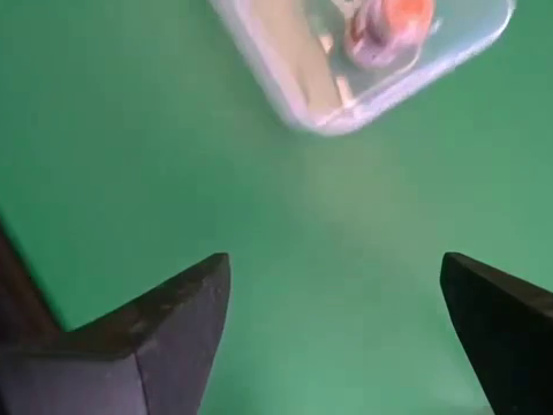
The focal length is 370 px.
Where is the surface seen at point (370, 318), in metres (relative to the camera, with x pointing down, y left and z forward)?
(0.087, -0.074, 0.288)

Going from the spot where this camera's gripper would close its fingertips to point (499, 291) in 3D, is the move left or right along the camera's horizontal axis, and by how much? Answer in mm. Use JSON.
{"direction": "right", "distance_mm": 26}

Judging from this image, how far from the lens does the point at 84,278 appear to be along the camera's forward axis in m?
0.266

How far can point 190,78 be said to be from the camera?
0.264 metres

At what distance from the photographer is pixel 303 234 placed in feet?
0.916

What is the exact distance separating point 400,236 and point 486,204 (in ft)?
0.260

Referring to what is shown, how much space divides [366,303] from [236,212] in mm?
123

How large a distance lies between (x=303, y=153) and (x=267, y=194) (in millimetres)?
40

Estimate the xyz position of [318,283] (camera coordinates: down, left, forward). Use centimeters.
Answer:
(5.7, -3.2, 28.3)

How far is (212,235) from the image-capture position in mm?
273

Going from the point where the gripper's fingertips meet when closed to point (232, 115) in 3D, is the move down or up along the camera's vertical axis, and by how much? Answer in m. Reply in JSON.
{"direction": "up", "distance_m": 0.083}

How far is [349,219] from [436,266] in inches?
3.26

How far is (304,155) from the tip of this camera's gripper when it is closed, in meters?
0.177

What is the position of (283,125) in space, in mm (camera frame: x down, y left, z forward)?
(-60, -6, 273)

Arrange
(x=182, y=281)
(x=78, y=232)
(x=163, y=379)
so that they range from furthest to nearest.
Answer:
(x=78, y=232), (x=182, y=281), (x=163, y=379)

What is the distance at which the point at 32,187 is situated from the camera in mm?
259

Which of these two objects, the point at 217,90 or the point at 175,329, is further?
the point at 217,90

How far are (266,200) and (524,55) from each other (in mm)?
241

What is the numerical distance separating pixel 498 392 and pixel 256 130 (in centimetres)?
22.5

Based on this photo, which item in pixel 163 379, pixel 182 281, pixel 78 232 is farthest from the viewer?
pixel 78 232

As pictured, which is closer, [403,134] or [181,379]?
[181,379]

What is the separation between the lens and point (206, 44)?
10.37 inches

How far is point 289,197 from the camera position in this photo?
276 mm

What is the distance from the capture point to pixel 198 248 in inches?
10.74

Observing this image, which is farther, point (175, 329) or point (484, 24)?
point (484, 24)

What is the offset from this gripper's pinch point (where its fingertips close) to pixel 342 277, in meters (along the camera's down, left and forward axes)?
(0.035, -0.031, 0.176)

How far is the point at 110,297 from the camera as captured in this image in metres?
0.268
